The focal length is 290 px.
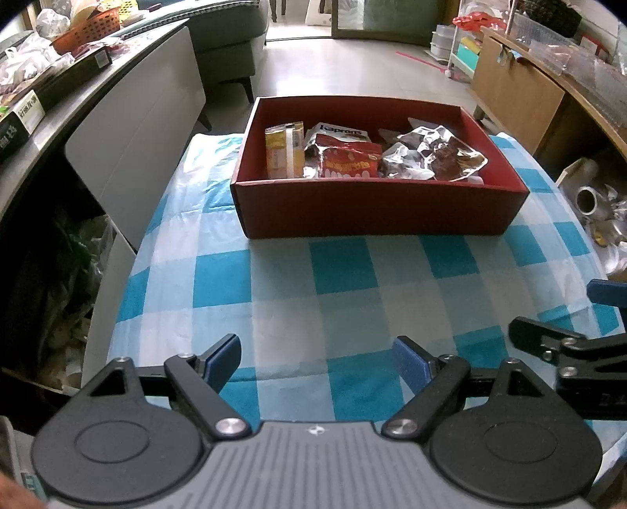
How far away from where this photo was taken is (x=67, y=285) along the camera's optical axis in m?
0.29

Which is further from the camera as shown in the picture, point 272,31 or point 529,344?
point 272,31

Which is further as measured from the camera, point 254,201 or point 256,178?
point 256,178

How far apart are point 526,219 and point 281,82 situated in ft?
3.62

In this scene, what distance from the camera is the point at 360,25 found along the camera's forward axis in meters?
1.34

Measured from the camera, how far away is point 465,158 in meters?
0.26

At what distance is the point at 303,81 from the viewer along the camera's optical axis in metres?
1.02

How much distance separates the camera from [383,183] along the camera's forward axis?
0.22m

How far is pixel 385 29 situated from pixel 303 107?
1735 mm

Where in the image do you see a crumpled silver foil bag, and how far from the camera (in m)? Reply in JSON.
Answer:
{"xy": [435, 155], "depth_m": 0.269}

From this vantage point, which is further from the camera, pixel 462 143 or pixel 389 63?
pixel 389 63

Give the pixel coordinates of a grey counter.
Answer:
(78, 98)

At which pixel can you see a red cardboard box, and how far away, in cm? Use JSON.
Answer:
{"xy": [376, 211], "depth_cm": 25.0}

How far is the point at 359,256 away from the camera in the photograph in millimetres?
268

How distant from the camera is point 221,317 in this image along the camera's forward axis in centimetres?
23.8

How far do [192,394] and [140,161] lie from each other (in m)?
0.51

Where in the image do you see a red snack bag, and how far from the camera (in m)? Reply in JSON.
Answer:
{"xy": [348, 160], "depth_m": 0.285}

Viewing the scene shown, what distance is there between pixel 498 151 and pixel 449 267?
152mm

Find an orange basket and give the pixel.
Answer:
[91, 27]

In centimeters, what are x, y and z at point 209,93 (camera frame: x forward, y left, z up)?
(98.0, 43.6, 73.1)

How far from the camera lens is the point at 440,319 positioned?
0.24 meters

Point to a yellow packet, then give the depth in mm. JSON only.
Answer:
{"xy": [282, 150], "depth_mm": 287}

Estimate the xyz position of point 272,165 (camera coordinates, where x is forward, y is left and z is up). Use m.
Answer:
(0.286, 0.045, 0.109)
